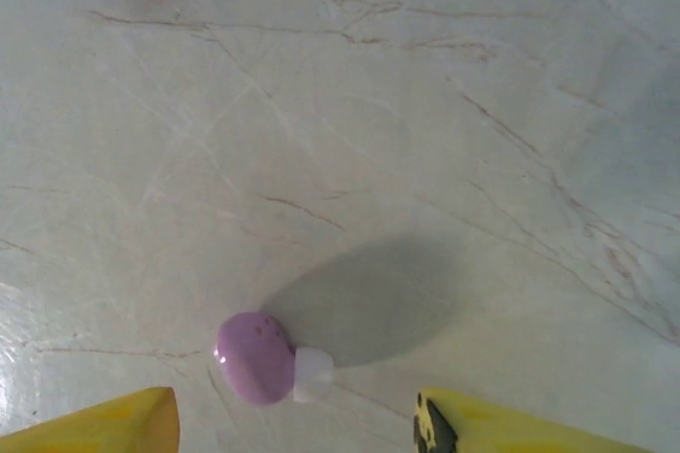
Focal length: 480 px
**Euclidean distance, fingertips → the purple earbud at 257,359? [centimetres]**
1.5 cm

